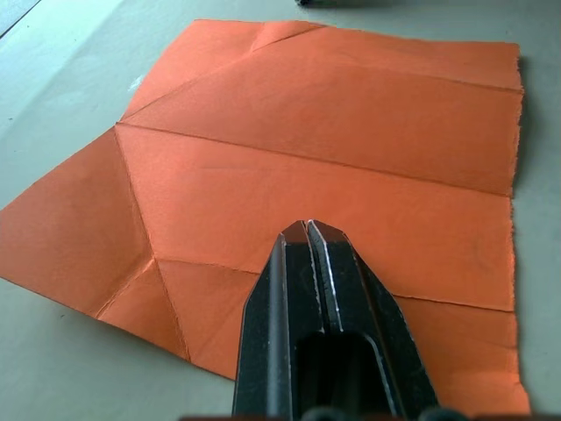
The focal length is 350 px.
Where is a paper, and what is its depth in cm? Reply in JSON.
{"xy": [259, 127], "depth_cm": 12.4}
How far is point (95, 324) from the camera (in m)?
0.094
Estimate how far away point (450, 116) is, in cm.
11.6
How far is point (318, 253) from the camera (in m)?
0.075
